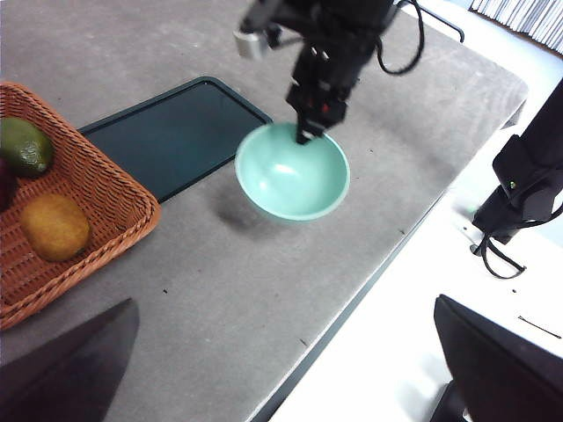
L/R offset to the basket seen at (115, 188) from the tips in millimeters?
left by 189
Would the orange-brown fruit remain out ahead of the end effector after it moves 100 millimeters forward? (yes/no)
yes
Say whether the orange-brown fruit is left of the gripper. (yes/no)
yes
Am I to the right of the green fruit, meaning I should slide left? (yes/no)
yes
The bowl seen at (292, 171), left or right of the fingertips, and how much in millimeters?
right by 4
Question for the scene: gripper goes 160 millimeters ahead in its facing direction — is the bowl still beyond it? (yes/no)
yes
